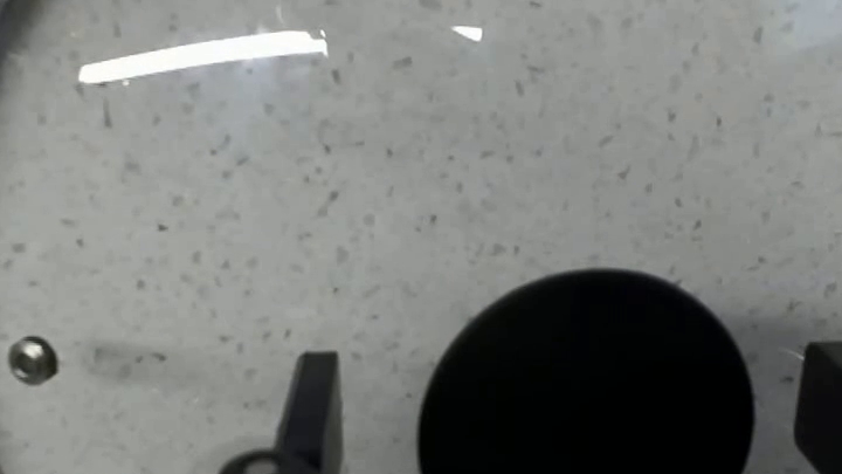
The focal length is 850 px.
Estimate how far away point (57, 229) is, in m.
0.19
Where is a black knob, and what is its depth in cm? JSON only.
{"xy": [589, 418], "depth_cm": 14.2}
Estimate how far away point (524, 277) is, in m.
0.20
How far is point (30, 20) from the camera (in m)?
0.18
